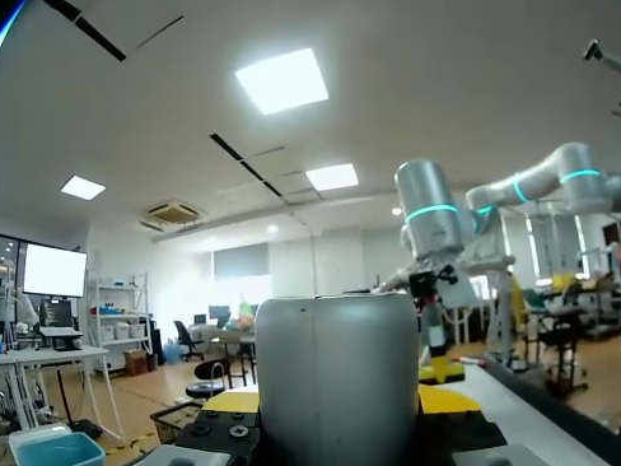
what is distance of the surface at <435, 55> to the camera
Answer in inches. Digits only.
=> 61.4
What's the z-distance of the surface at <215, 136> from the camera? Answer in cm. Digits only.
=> 247.0
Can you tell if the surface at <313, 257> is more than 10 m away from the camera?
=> no
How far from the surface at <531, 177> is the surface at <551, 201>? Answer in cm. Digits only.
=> 463.6
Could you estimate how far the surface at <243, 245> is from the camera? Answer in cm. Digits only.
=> 559.2
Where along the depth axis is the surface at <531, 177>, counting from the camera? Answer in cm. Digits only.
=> 54.3
